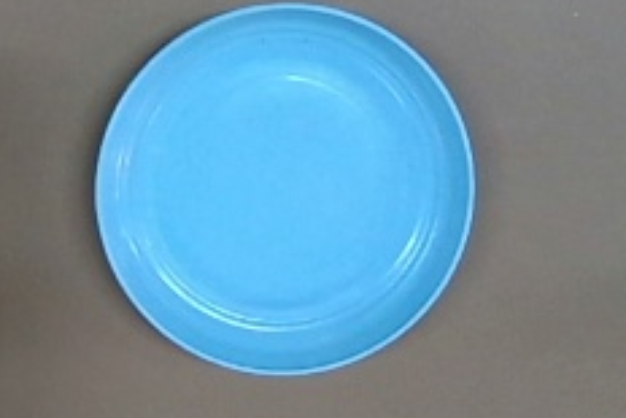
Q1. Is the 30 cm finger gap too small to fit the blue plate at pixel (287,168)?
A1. no

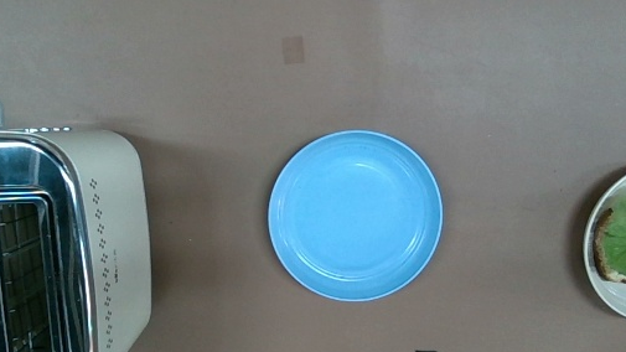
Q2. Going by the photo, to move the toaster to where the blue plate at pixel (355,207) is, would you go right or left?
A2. right

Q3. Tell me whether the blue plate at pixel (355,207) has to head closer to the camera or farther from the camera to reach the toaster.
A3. closer

